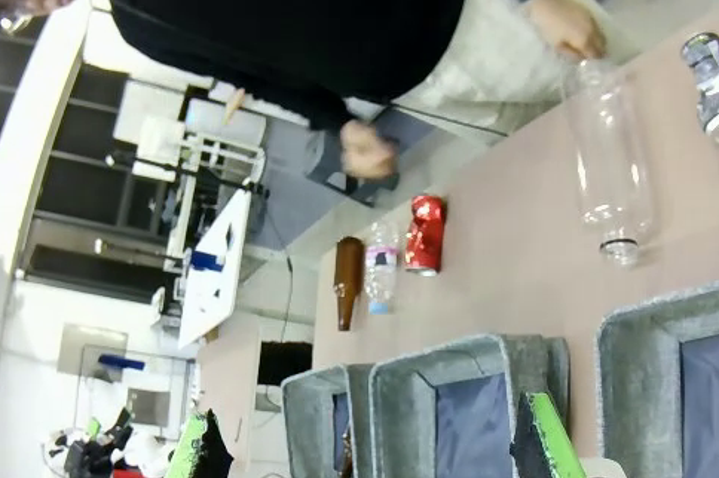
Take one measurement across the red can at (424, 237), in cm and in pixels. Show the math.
True size ≈ 12.8 cm
Endpoints: (421, 273), (429, 195)
Size in the image = sqrt((429 - 421)^2 + (273 - 195)^2) = 78 px
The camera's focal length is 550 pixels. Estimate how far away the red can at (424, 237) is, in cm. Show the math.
Distance = focal length * true size / size in the image = 550 * 12.8 / 78 = 90.3 cm
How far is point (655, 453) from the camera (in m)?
0.443
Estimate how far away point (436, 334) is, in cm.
84.2
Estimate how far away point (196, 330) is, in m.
2.283
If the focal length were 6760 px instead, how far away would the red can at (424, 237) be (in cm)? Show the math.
Distance = focal length * true size / size in the image = 6760 * 12.8 / 78 = 1109.3 cm
